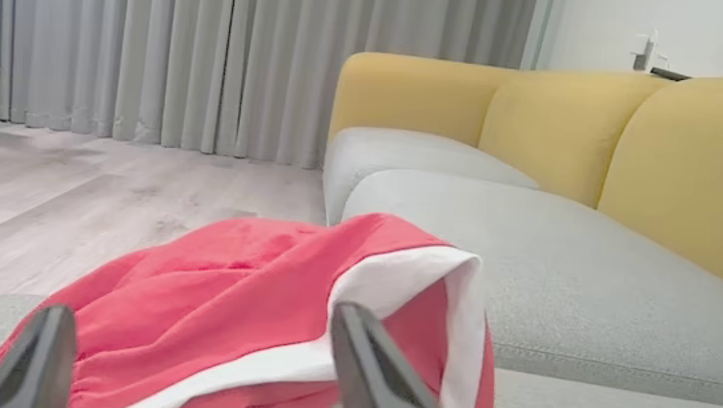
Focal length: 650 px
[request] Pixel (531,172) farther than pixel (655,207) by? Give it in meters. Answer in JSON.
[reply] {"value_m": 0.72}
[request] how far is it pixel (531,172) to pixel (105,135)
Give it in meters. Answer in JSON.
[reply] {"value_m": 2.49}
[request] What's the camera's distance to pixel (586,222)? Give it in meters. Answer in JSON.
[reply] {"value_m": 1.34}
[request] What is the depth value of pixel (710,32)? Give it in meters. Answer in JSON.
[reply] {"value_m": 2.10}
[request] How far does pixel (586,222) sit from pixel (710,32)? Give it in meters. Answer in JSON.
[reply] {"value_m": 1.06}
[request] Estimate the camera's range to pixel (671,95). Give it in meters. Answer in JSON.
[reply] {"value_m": 1.65}
